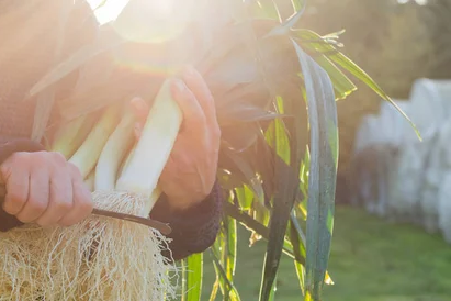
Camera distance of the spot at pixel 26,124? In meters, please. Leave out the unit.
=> 1.52
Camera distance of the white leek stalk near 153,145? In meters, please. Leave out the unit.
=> 1.43
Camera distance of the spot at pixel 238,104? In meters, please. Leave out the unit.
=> 1.59
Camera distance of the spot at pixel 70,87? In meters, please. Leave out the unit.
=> 1.55
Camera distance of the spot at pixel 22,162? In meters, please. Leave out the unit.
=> 1.25
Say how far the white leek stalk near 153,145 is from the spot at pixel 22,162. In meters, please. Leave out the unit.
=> 0.23
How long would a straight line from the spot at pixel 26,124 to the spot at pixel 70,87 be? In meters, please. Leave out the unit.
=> 0.07
